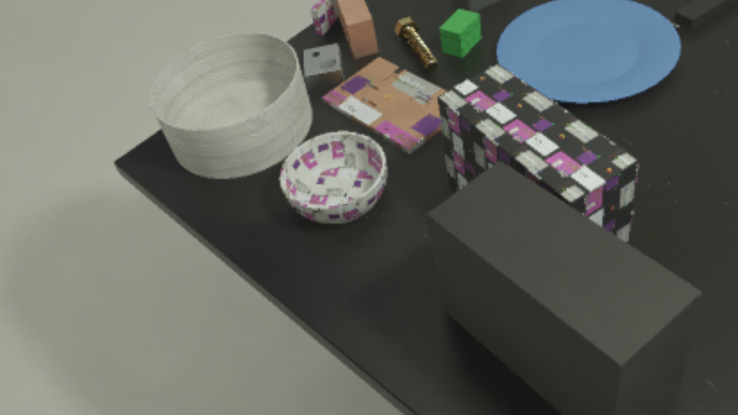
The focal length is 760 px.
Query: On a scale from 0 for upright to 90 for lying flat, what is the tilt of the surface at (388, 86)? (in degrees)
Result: 90 degrees
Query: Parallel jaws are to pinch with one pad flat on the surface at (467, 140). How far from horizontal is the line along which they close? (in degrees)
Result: 0 degrees
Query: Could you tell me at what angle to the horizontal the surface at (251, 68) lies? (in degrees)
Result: 89 degrees
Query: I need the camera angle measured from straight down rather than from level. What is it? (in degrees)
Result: 43 degrees
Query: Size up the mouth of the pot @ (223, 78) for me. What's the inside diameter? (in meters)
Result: 0.211 m
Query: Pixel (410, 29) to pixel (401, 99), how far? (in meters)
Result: 0.148 m
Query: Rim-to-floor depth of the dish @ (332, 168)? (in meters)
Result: 0.045 m
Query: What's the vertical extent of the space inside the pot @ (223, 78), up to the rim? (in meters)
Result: 0.088 m
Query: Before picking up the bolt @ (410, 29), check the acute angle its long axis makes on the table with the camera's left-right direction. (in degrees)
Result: 72 degrees
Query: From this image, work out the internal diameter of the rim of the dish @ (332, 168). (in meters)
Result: 0.128 m
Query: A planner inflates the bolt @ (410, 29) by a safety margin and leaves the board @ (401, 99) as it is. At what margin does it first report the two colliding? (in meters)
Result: 0.015 m
